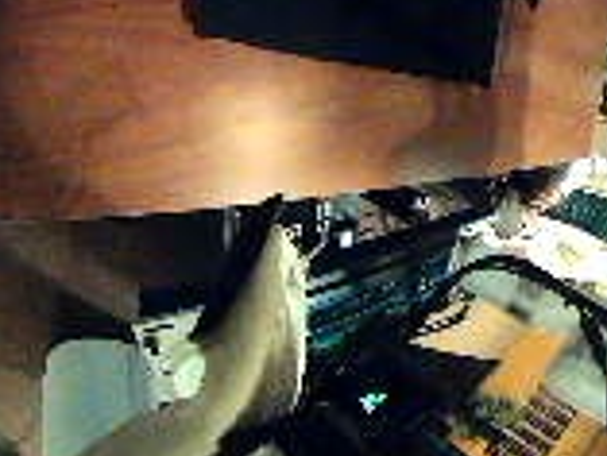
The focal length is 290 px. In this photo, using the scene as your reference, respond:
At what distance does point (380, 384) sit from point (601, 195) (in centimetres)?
120.2

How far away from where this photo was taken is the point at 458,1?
180 millimetres

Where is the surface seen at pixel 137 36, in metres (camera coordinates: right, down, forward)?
(-0.098, -0.098, 0.131)

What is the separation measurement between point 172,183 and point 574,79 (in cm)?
69.8

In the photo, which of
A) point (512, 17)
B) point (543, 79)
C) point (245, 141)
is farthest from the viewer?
point (543, 79)

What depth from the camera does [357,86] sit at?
0.202m

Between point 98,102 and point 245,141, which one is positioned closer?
point 98,102

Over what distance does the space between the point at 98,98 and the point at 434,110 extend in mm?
271

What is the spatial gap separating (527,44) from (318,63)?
0.328 meters

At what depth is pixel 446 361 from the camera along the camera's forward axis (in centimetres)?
46.5

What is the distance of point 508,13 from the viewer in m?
0.228

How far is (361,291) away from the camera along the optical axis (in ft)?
1.303

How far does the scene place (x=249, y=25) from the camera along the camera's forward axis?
0.462 ft

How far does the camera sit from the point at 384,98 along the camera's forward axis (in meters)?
0.216

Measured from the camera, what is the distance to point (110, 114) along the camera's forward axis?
14.6 centimetres

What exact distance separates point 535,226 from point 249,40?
1.209 metres

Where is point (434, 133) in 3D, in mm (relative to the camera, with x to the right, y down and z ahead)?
(129, -91, 259)

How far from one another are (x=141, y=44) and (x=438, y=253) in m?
0.465

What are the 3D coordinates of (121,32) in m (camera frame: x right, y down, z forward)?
(-0.107, -0.098, 0.127)

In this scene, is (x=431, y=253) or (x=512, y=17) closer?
(x=512, y=17)

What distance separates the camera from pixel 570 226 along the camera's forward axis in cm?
86.6

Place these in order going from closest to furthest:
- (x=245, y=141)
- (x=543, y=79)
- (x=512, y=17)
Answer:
(x=245, y=141), (x=512, y=17), (x=543, y=79)
